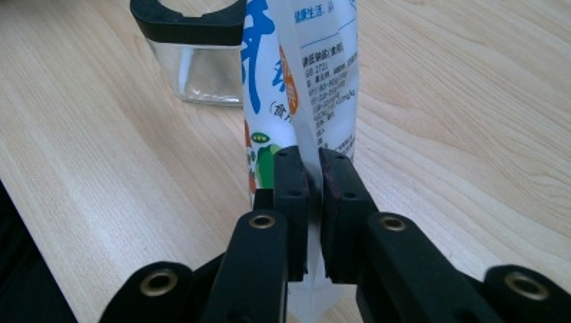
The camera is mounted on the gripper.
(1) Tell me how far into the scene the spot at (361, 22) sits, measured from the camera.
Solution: 277 millimeters.
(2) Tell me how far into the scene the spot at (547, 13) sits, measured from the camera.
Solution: 285 millimeters.
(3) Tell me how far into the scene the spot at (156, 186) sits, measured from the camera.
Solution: 211 millimeters.
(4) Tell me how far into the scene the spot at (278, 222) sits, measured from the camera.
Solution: 71 millimeters.
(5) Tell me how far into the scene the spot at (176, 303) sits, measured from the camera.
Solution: 52 millimeters.
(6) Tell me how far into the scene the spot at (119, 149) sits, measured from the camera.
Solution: 222 millimeters.
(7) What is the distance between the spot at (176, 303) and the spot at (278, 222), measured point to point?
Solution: 28 millimeters.
